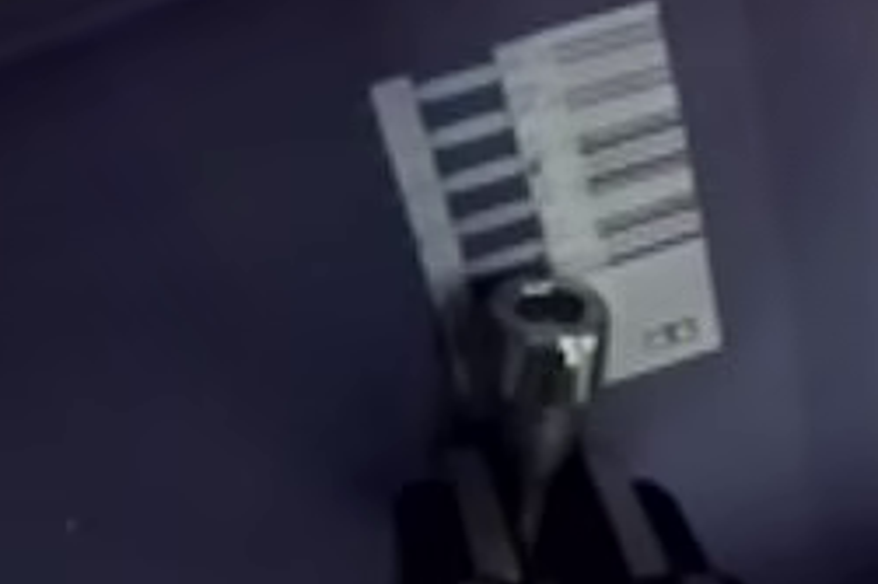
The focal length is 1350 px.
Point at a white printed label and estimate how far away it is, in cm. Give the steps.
Location: (536, 138)
Edges: (419, 247), (692, 174)
Span in the image = √((692 − 419)² + (247 − 174)²) = 283 px
Physical span ≈ 3.6 cm
Distance = focal length × physical span ÷ span in the image = 1350 × 3.6 ÷ 283 = 17.2 cm
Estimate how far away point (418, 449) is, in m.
0.180
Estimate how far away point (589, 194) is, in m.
0.162
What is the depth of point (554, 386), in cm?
16.6
